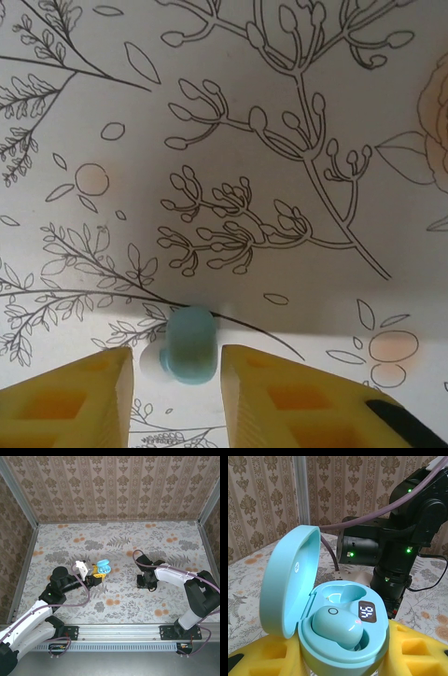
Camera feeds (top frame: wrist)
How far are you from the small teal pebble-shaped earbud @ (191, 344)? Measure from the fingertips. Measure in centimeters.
0.6cm
